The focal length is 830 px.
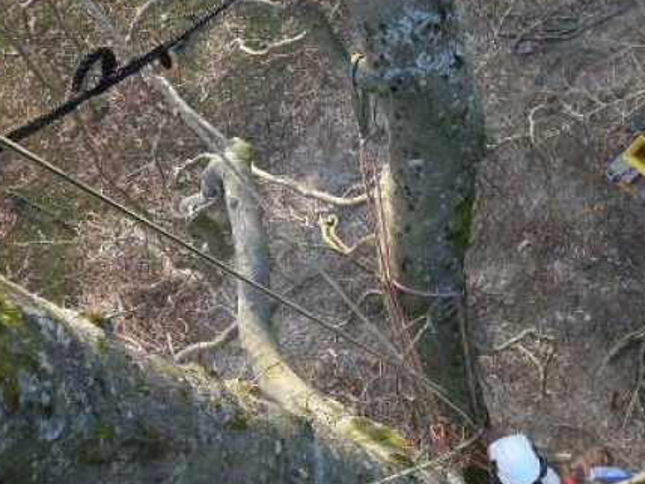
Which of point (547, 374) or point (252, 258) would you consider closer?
point (252, 258)

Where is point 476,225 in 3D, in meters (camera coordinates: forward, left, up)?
(6.06, -1.14, 0.12)

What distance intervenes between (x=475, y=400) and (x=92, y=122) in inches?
157

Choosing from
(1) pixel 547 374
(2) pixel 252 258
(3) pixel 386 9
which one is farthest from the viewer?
(1) pixel 547 374

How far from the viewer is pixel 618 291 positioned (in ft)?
19.1

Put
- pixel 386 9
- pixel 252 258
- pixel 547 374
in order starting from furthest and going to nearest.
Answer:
1. pixel 547 374
2. pixel 252 258
3. pixel 386 9

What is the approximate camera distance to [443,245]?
339 centimetres

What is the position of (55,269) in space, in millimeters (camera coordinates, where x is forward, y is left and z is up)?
(6544, 2055, -200)

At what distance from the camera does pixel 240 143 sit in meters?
3.82

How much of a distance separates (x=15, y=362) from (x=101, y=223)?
17.3ft

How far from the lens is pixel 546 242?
598cm

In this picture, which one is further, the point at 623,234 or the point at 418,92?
the point at 623,234

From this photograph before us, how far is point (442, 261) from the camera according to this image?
346 centimetres

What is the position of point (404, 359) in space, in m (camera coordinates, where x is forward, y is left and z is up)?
(3.87, -0.38, -0.54)

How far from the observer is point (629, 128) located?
6.01 meters

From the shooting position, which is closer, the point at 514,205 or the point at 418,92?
the point at 418,92

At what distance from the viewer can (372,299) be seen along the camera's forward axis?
5.83 m

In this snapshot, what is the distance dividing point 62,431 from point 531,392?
4679 mm

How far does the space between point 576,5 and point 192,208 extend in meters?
4.14

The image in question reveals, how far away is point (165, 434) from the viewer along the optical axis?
5.34ft

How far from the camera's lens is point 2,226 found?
21.5 ft

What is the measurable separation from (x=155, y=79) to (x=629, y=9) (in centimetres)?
481

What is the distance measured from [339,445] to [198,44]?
5190mm
